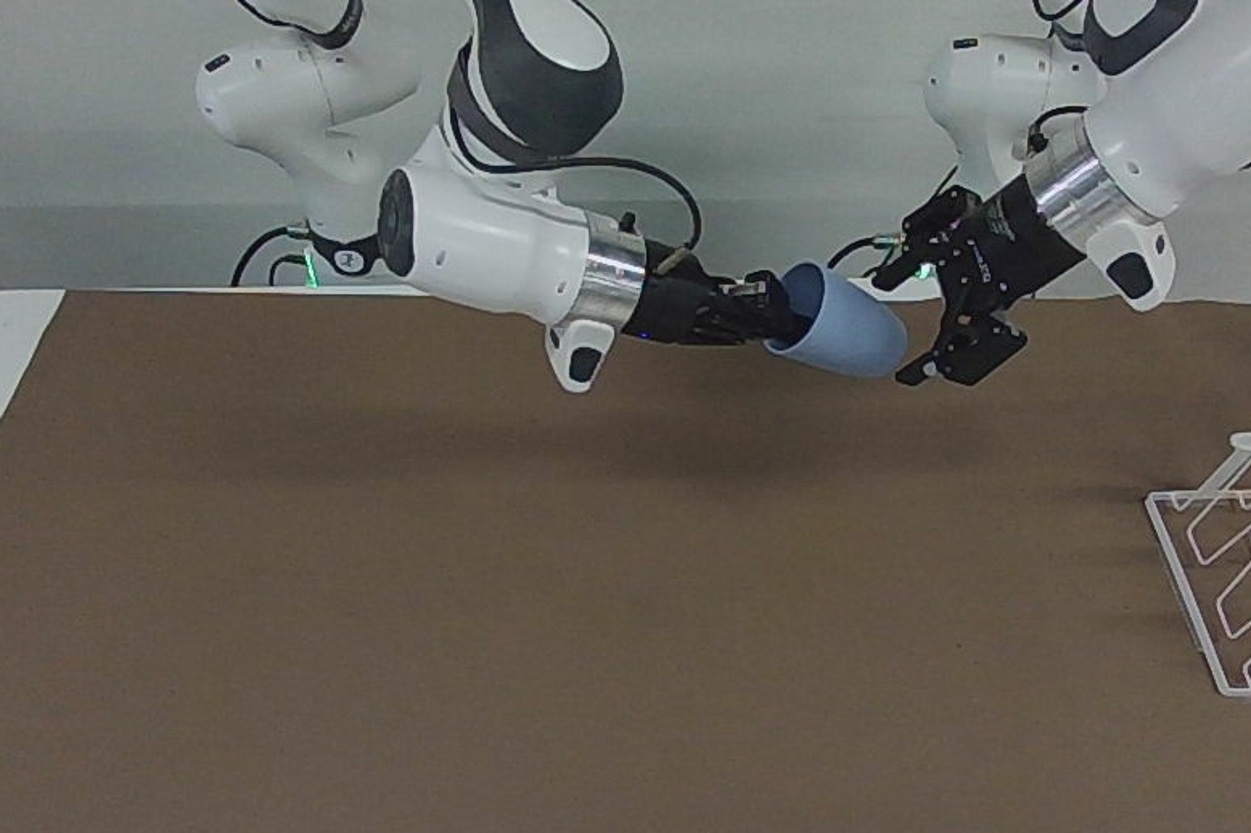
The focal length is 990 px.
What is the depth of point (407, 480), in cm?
107.2
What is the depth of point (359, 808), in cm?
86.6
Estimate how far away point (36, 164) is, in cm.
176.8
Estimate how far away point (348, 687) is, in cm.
93.3
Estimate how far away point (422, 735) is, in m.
0.91
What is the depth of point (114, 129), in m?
1.73
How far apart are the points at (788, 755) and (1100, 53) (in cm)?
61.0
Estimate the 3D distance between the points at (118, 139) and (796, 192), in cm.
122.4
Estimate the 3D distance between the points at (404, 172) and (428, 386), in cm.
51.6
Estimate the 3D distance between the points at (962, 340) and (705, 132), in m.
1.17
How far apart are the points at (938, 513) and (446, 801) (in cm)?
57.9
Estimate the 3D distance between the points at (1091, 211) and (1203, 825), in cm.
56.2
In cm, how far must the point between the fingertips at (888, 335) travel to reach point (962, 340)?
8.3
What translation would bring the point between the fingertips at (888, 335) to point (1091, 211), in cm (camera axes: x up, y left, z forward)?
5.3, -9.1, -17.0
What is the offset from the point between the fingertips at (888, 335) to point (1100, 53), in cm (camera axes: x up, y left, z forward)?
15.5, -9.7, -17.0
